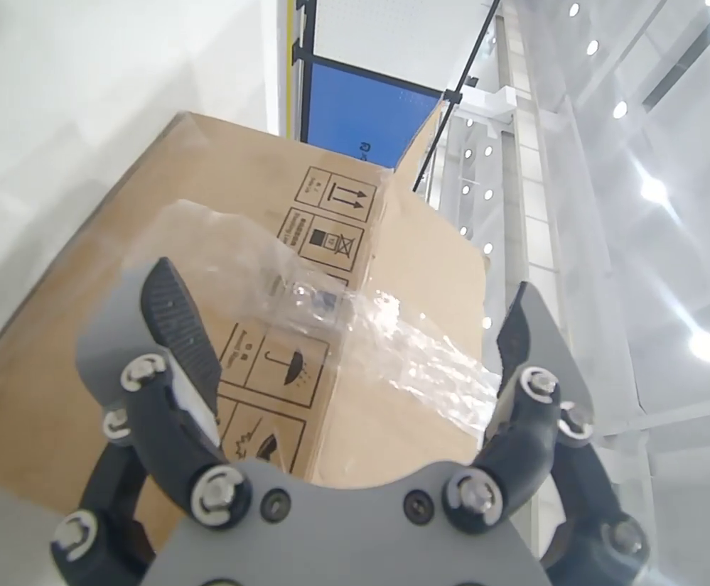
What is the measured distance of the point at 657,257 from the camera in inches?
184.22

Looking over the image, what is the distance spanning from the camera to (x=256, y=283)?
7.16 inches

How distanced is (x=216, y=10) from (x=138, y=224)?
0.178m

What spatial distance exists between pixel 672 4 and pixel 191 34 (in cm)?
739.2

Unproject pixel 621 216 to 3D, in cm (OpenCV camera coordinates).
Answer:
(420.9, -119.1, 522.4)

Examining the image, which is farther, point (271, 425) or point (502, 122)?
point (502, 122)

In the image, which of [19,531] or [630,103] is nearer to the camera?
[19,531]

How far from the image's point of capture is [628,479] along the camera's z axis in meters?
4.654

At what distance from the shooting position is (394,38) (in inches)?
76.25

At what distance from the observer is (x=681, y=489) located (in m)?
3.946

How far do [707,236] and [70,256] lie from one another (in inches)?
240.64

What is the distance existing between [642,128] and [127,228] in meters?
7.035

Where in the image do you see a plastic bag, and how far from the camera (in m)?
(282,275), 0.185 m

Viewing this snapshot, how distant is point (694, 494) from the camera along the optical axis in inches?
148.01

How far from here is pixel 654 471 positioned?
433.3 centimetres

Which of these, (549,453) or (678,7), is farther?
(678,7)

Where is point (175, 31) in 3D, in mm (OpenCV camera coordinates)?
(-115, -167, 195)

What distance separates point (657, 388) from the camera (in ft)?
14.906
